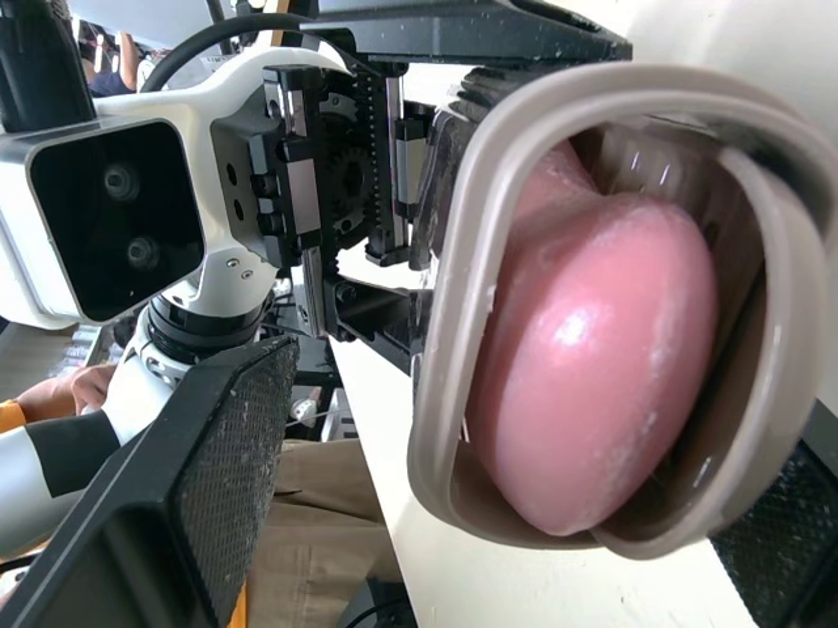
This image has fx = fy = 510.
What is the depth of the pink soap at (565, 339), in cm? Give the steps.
Real size ~ 2.3 cm
Endpoints: (489, 320), (705, 374)
Apparent size = sqrt((705 - 489)**2 + (374 - 320)**2) = 223 px
Depth = focal length * real size / apparent size = 510 * 2.3 / 223 = 5.3 cm
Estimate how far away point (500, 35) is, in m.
0.075
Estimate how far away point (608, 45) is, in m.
0.069
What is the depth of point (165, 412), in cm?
6.6
